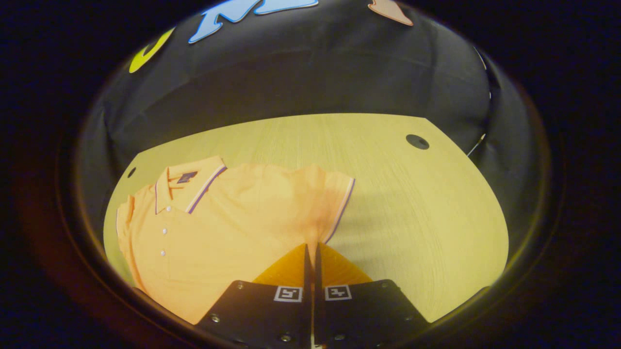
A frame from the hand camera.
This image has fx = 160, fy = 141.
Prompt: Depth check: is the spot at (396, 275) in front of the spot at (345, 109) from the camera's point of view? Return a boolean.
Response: true

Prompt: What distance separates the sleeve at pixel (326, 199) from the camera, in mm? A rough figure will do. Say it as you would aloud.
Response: one hundred eighty-two millimetres

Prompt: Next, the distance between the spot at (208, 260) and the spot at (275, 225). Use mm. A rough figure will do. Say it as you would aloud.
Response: ninety-seven millimetres

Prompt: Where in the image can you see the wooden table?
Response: (412, 203)

